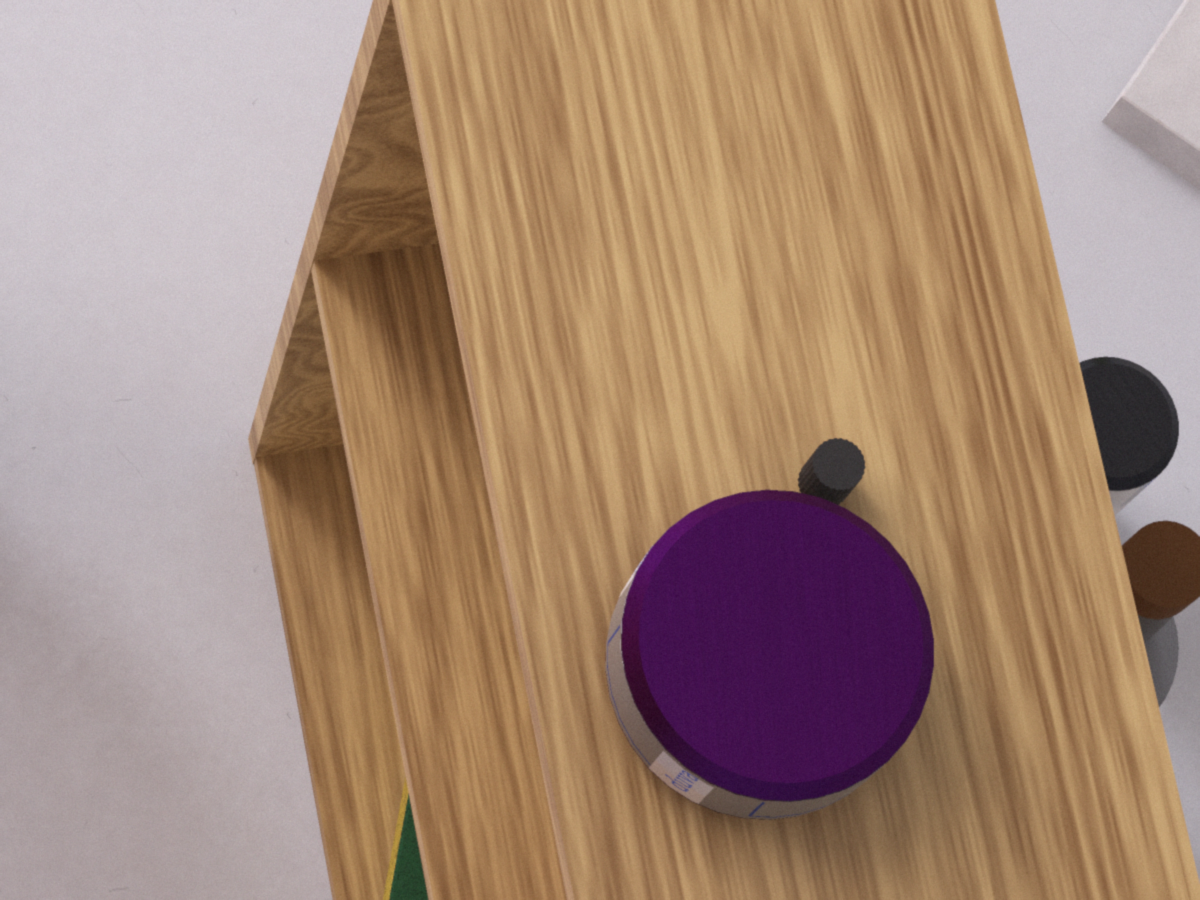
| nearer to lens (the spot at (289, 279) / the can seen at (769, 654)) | The can seen at (769, 654). |
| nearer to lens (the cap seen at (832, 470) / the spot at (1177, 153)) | The cap seen at (832, 470). |
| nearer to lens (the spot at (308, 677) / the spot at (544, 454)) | The spot at (544, 454). |
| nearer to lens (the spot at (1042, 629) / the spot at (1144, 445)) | The spot at (1042, 629). |
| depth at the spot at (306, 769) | 1.63 m. |
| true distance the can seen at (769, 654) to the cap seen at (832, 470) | 0.06 m. |
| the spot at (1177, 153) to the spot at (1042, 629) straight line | 0.63 m. |
